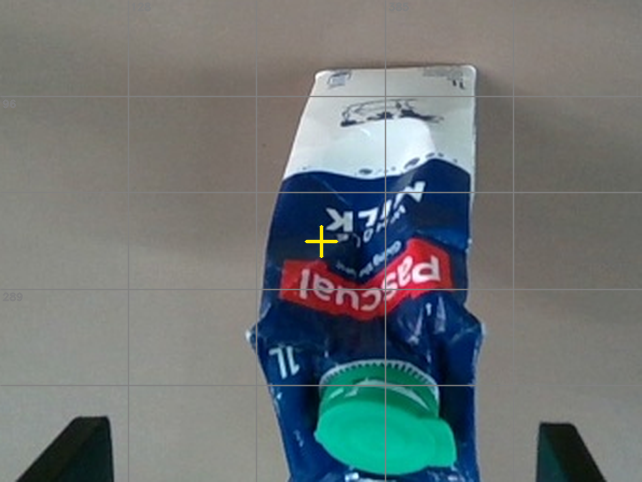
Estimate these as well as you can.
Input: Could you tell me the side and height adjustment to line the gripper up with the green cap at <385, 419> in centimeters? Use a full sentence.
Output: For a straight-on approach to the green cap at <385, 419>, shift the end effector 1.2 cm right and 0.1 cm up.
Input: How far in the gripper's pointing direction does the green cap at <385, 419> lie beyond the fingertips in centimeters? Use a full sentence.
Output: Looking down the gripper's axis, the fingertips are behind the green cap at <385, 419> by 0.8 cm.
